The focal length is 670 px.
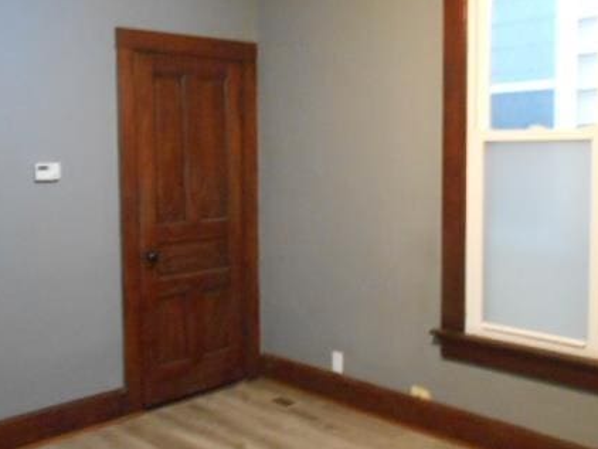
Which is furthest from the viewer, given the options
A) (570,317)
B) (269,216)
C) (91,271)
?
(269,216)

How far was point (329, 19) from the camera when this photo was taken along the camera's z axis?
12.4 ft

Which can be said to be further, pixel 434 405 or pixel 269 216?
pixel 269 216

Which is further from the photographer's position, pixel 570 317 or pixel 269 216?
pixel 269 216

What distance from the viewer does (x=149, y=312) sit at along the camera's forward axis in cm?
381

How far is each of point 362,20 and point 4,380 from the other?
2.60 metres

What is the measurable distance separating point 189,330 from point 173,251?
497 mm

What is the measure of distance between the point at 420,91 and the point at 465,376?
144cm

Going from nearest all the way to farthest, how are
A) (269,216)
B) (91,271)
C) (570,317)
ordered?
(570,317)
(91,271)
(269,216)

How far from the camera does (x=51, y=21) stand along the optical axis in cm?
332

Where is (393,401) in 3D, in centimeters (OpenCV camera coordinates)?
(50, 95, 364)

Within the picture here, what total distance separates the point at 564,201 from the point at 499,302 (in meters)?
0.58

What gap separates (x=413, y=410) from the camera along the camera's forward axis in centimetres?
355

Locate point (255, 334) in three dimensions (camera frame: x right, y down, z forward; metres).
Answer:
(-0.28, 0.71, 4.35)

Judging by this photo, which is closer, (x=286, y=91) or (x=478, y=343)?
(x=478, y=343)

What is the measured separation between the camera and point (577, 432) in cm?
297

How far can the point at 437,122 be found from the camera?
11.0 feet

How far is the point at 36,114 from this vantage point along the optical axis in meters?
3.29

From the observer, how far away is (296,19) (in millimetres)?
3981

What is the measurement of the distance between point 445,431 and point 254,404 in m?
1.11

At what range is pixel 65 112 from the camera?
3.40 meters

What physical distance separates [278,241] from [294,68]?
1.07 m

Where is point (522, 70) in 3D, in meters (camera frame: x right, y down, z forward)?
(1.01, -0.70, 3.04)
